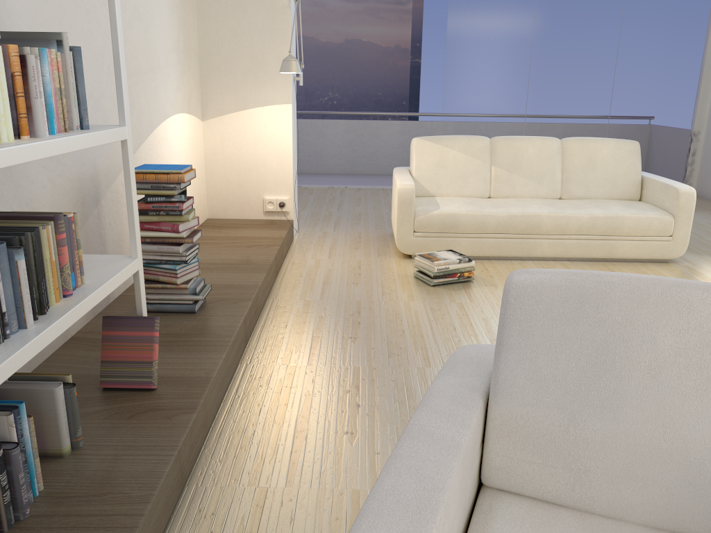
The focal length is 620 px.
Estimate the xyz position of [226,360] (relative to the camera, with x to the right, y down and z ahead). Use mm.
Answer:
(-536, 389, 2546)

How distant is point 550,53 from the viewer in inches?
282

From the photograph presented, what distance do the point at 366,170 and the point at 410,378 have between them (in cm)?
622

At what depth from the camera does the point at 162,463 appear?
1.81 metres

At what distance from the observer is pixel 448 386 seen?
1.41m

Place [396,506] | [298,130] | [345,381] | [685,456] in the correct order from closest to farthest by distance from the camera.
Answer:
[396,506] → [685,456] → [345,381] → [298,130]

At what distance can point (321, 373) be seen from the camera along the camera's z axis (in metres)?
2.75

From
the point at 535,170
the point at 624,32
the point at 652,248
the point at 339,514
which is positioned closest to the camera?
the point at 339,514

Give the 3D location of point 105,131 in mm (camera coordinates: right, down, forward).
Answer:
(-777, -419, 1911)

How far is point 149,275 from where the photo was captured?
2.99 m

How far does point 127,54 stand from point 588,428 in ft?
9.89

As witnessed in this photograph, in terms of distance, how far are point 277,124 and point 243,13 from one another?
0.85 meters

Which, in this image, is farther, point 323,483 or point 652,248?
point 652,248

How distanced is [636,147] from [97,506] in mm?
4761

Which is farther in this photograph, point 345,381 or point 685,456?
point 345,381

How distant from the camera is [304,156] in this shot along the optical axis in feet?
28.2

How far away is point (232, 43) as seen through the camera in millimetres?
4695

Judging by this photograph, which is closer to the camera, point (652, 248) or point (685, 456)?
point (685, 456)

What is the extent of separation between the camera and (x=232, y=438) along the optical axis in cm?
224

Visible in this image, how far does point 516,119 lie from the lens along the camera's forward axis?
24.2 ft

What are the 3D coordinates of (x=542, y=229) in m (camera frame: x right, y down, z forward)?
(1.37, -0.27, 4.49)

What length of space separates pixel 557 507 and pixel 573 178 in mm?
4078

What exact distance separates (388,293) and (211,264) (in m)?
1.11
